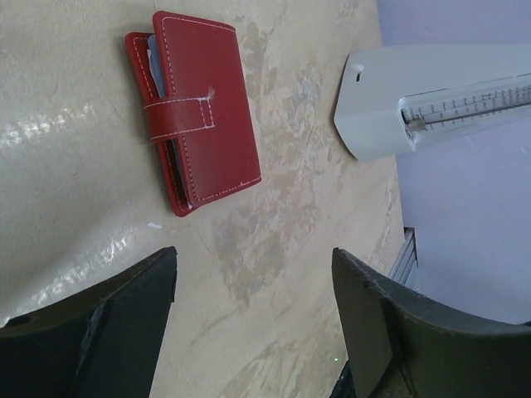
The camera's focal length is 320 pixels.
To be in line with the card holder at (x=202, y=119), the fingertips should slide 3.0 cm to the left.
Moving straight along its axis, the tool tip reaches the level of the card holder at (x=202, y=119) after 7.6 cm.
